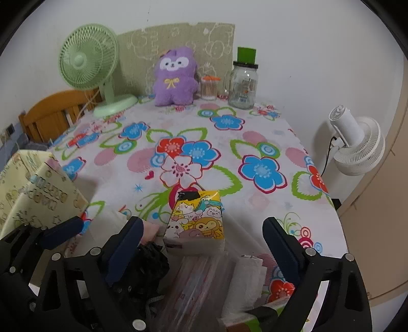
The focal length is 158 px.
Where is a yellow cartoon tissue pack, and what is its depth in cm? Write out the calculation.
Location: (196, 219)
Opposite edges: (168, 223), (222, 223)
Apparent span = 222 - 168 = 54 px
Real span: about 4.8 cm
Distance = focal length * real span / apparent span = 158 * 4.8 / 54 = 14.0 cm
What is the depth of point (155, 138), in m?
0.301
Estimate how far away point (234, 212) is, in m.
0.186
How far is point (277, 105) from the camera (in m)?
0.528
